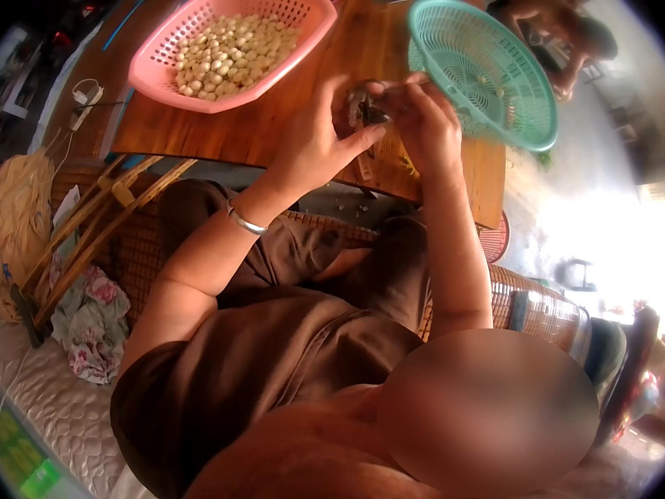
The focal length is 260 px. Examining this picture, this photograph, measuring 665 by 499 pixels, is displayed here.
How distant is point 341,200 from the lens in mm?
994

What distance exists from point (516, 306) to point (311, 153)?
761 mm

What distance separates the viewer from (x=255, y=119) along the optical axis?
0.31 meters

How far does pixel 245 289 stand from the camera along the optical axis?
458 millimetres

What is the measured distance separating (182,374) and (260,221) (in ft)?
0.59

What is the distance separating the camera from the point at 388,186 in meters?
0.34

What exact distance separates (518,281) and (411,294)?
48.4 centimetres

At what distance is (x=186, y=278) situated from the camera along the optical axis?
0.29 metres

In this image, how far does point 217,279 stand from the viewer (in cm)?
31.4

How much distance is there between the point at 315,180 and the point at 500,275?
65.5 cm

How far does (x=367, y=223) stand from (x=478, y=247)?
2.237 feet

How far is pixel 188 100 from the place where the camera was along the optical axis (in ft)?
0.75

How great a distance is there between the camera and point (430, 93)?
23.5cm

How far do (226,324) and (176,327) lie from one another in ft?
0.19

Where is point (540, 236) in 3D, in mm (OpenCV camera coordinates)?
(1206, -90, 1119)

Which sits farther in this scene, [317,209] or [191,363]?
[317,209]

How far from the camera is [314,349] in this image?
0.27 metres

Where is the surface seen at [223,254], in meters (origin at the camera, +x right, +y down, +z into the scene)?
(-0.131, 0.006, 0.286)

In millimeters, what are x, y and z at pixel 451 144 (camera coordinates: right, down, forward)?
(134, -118, 247)
